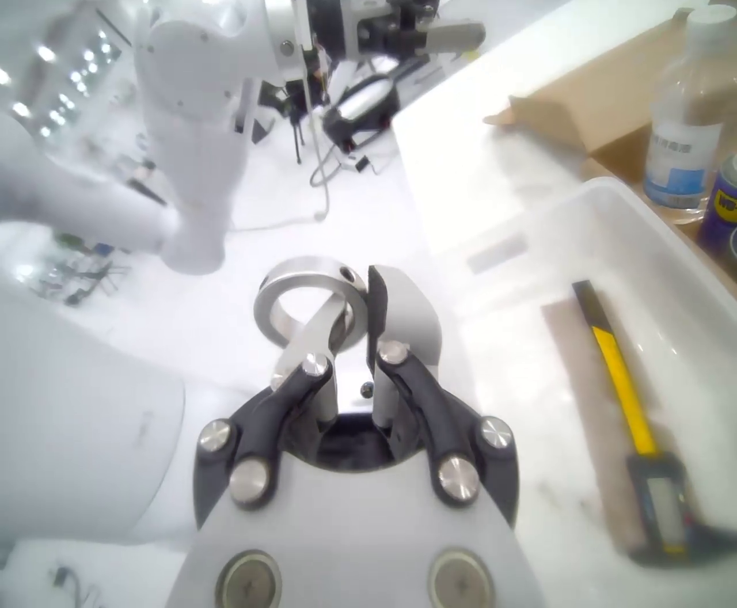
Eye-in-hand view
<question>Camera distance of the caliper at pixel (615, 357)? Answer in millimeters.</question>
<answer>Approximately 227 millimeters</answer>
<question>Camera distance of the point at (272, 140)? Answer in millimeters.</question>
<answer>Approximately 4055 millimeters</answer>
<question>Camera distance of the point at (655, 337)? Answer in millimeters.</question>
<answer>Approximately 222 millimeters</answer>
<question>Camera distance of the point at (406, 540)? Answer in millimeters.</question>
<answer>Approximately 49 millimeters</answer>
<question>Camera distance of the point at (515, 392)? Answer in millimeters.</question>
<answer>Approximately 269 millimeters</answer>
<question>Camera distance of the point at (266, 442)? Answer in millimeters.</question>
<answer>Approximately 65 millimeters</answer>
